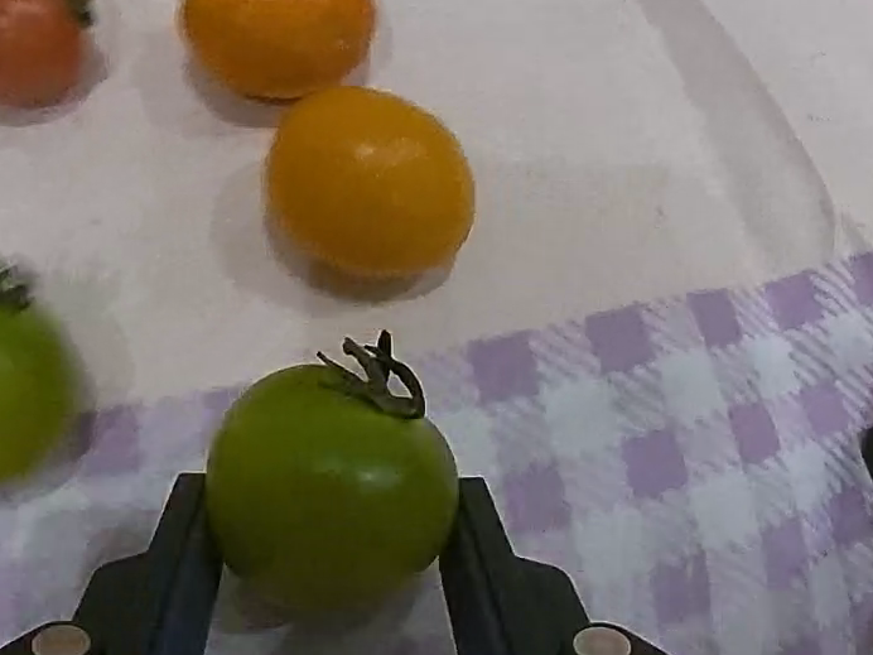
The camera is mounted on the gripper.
If the small red tomato near (15, 30) slid into the green tomato near (331, 491), which way would the green tomato near (331, 491) get knocked from the camera's view, left or right? Format: JSON
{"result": "right"}
If the small red tomato near (15, 30) were in the middle of the frame, which direction, right or left, would the camera turn to put the green tomato near (331, 491) there instead? Format: JSON
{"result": "right"}
